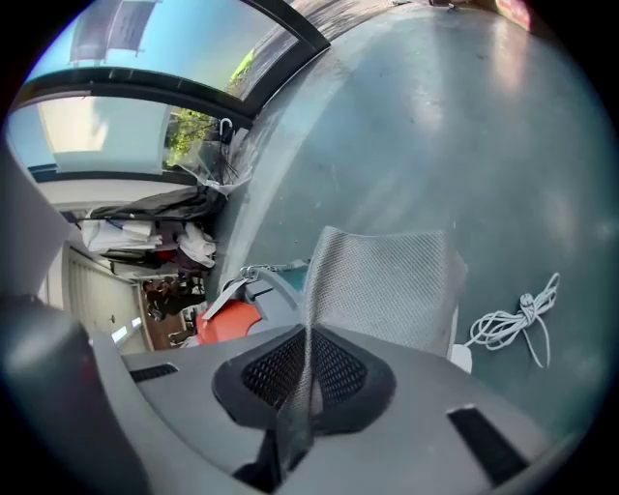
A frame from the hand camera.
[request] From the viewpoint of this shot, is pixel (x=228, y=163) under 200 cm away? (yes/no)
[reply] Yes
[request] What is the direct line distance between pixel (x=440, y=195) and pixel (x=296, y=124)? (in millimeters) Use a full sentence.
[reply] The actual distance between pixel (x=440, y=195) and pixel (x=296, y=124) is close to 702 mm.
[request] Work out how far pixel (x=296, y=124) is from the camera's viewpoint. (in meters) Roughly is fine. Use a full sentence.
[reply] The z-distance from the camera to pixel (x=296, y=124) is 0.58 m.
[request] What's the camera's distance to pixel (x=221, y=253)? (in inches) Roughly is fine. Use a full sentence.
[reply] Pixel (x=221, y=253) appears at a camera distance of 50 in.
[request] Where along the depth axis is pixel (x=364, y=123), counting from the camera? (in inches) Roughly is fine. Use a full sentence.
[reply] Relative to the camera, pixel (x=364, y=123) sits at a depth of 15 in.
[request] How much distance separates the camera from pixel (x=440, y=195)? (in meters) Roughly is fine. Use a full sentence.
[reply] Relative to the camera, pixel (x=440, y=195) sits at a depth of 0.29 m.
